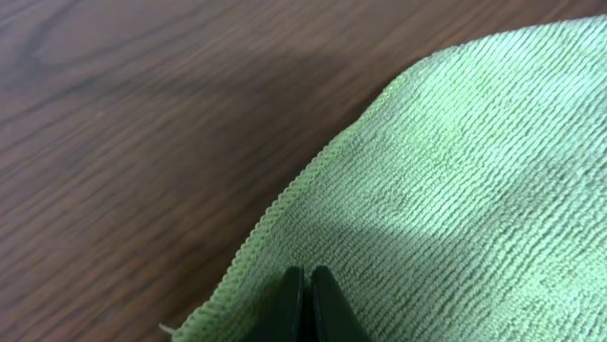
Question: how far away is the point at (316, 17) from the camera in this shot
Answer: Roughly 149 mm.

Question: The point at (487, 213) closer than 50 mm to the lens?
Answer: No.

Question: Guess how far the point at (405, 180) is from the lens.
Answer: The depth is 104 mm.

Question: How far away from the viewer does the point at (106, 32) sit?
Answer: The point at (106, 32) sits about 162 mm away.

